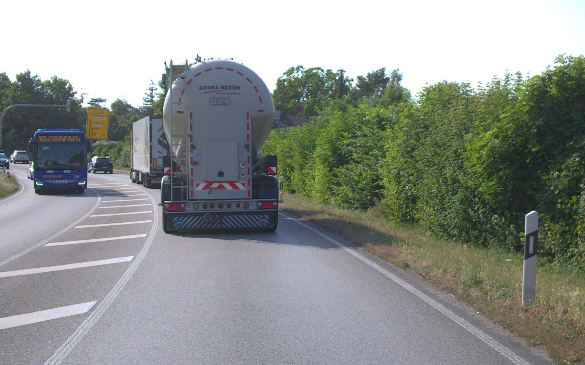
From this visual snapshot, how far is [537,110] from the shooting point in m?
17.4

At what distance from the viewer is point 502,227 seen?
62.3 ft

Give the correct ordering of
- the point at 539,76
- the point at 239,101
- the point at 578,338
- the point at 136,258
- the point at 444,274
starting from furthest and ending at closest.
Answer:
the point at 239,101, the point at 539,76, the point at 136,258, the point at 444,274, the point at 578,338

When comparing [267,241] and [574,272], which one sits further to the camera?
[267,241]

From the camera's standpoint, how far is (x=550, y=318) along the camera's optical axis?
32.3 feet

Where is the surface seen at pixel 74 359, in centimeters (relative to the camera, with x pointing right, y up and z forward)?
(-169, -141, 817)

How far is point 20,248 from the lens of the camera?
1877cm

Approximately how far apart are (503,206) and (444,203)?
9.06 feet

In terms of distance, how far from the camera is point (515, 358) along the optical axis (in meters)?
8.38

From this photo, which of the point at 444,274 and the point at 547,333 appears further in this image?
the point at 444,274

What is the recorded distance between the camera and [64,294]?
12.1 meters

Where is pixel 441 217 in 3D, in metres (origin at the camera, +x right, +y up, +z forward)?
(3.26, -0.82, 22.51)

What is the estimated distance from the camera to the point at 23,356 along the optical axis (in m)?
8.20

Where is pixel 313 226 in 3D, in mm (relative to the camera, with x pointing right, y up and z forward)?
(550, -1135, 25148)

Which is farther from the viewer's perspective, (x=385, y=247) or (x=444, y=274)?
(x=385, y=247)

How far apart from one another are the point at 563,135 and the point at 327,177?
21.8 metres

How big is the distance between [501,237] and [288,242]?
157 inches

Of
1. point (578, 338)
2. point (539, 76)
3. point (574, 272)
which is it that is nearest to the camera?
point (578, 338)

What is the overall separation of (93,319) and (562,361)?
4506 mm

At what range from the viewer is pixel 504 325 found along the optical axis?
32.6ft

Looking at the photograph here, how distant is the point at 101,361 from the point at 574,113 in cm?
1135

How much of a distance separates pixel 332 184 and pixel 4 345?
28.0m

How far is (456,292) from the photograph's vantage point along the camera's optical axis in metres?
12.2
